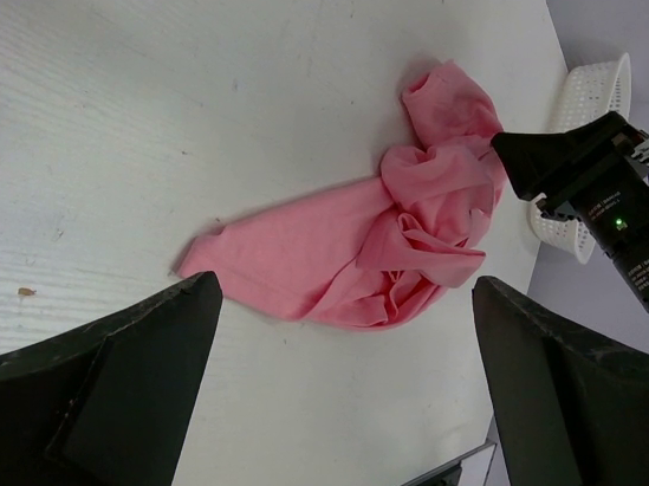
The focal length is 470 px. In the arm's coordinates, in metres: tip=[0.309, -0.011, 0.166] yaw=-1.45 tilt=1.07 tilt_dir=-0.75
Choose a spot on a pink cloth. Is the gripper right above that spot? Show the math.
Pink cloth: at (361, 254)
Spot straight below the gripper: (112, 217)
Offset right in the picture ≈ 0.202 m
Offset up in the picture ≈ -0.074 m
Picture right, in the arm's axes = (cos(yaw), sin(yaw)) = (cos(-1.45), sin(-1.45)) = (0.121, -0.993)
Picture up, in the arm's axes = (-sin(yaw), cos(yaw)) = (0.993, 0.121)
Move = offset right × picture right + offset up × picture up = 0.202 × (0.121, -0.993) + (-0.074) × (0.993, 0.121) = (-0.049, -0.210) m
Target = tip + move = (0.309, -0.011) + (-0.049, -0.210) = (0.260, -0.221) m
Distance to move = √((-0.049)² + (-0.210)²) = 0.216 m
Lined up (within 0.02 m)? 0.216 ≥ 0.02, so no
